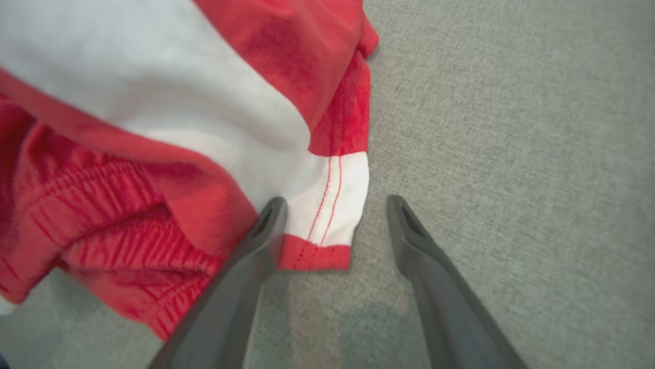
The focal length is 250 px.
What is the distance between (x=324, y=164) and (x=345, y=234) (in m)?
0.032

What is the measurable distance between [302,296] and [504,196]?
8.7 cm

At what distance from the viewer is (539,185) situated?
0.318 feet

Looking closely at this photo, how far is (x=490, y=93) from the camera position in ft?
0.384

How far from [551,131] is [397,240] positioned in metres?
0.085

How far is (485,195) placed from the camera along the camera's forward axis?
0.322 feet

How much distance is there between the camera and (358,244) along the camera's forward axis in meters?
0.099

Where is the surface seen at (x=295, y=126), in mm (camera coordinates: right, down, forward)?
(-11, -19, 85)

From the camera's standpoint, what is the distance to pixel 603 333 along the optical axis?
0.076m

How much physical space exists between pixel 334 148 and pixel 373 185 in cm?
2.4

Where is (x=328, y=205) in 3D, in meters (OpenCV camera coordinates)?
(0.001, 0.009, 0.104)

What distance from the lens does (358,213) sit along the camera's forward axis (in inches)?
3.97

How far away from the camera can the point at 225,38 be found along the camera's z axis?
0.062 m

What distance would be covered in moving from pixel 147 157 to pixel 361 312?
83mm

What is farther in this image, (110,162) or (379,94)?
(379,94)

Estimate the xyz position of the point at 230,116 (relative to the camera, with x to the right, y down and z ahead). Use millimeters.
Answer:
(-27, -18, 70)

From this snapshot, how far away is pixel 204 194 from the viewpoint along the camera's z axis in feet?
0.242

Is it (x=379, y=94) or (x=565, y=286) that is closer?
(x=565, y=286)

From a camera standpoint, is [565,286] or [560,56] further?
[560,56]

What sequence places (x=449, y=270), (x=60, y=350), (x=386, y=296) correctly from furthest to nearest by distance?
1. (x=60, y=350)
2. (x=386, y=296)
3. (x=449, y=270)

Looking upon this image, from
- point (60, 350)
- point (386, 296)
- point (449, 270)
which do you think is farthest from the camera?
point (60, 350)

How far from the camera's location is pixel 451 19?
0.143 m

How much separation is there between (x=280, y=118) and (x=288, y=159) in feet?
0.066
